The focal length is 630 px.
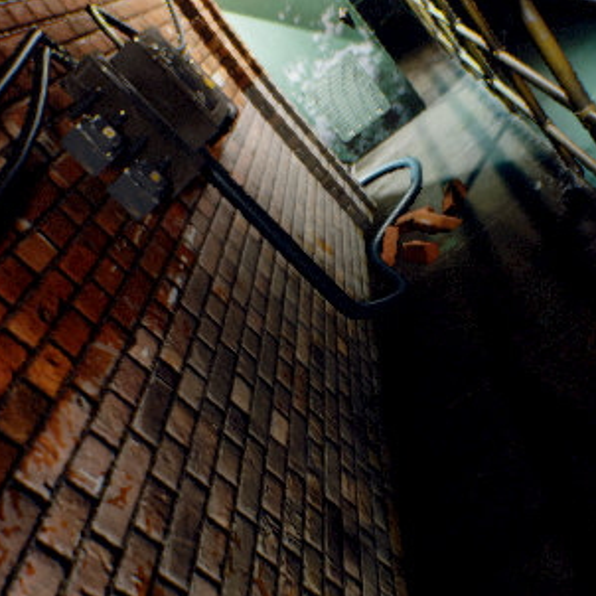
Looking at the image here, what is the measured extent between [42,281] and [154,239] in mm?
638

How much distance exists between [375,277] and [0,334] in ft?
9.87

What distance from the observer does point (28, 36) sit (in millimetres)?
2206

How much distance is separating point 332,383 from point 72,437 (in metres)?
1.46

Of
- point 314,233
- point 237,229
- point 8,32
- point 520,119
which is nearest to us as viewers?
point 8,32

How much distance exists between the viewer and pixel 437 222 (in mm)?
3924

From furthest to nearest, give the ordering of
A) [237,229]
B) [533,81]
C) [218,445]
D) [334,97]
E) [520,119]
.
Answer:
[334,97]
[520,119]
[237,229]
[533,81]
[218,445]

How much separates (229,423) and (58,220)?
2.49 ft

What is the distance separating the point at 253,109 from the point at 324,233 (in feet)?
3.59

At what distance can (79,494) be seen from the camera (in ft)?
4.38

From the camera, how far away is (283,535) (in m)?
1.79

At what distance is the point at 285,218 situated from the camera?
3.59m

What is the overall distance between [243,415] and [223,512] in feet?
1.34

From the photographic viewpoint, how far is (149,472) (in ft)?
5.02

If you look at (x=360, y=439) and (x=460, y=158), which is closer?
(x=360, y=439)

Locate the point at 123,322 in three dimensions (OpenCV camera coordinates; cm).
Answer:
(-48, 8, 181)

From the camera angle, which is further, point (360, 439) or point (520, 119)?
point (520, 119)

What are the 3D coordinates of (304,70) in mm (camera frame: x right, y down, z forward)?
(97, -2114, 6062)

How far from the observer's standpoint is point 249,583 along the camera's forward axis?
1565 millimetres

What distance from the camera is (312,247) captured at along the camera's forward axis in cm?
368

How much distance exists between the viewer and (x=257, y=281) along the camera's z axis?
2.75 meters

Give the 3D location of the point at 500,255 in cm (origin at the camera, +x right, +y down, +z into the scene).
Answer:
(108, -21, 326)
